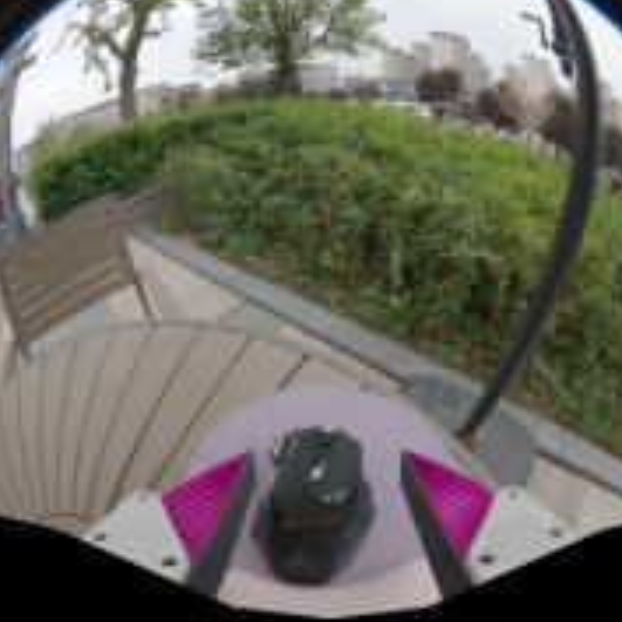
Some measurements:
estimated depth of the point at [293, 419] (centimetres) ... 27
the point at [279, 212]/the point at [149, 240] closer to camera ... point at [279, 212]
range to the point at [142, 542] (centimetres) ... 6
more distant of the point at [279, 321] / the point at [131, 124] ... point at [131, 124]
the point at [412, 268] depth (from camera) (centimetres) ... 139
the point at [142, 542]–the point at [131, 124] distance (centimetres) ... 355
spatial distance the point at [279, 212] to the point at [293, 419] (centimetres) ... 182
